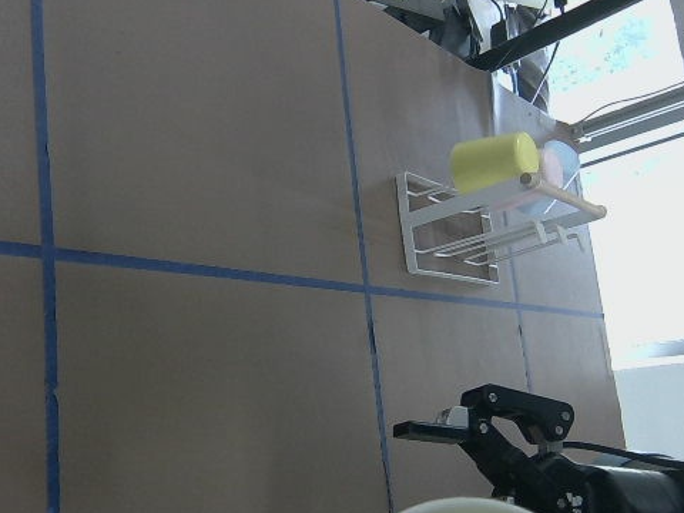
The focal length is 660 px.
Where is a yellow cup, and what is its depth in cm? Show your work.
Pixel: (482, 163)
Edges: (451, 171), (535, 145)
Size in the image = sqrt((535 - 451)^2 + (171 - 145)^2) = 88 px
Physical size ≈ 9.9 cm
Distance = focal length * physical size / size in the image = 660 * 9.9 / 88 = 74.2 cm
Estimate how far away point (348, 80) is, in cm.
82.4
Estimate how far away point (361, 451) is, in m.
0.711
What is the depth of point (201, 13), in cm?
65.6
